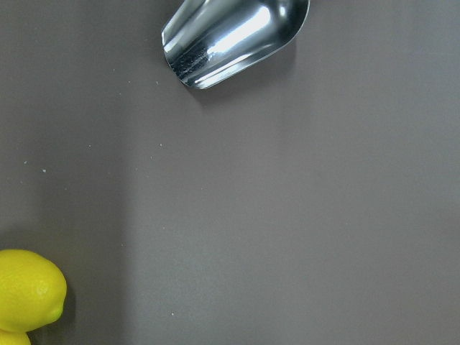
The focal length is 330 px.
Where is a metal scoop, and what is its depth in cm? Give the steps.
Pixel: (214, 39)
Edges: (163, 44), (285, 44)
Apparent size = 285 − 163 = 122 px
Actual size ≈ 11.9 cm
Depth = focal length × actual size / apparent size = 330 × 11.9 / 122 = 32.2 cm
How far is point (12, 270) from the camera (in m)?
0.29
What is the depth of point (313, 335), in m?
0.38
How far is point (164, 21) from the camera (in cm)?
33.6
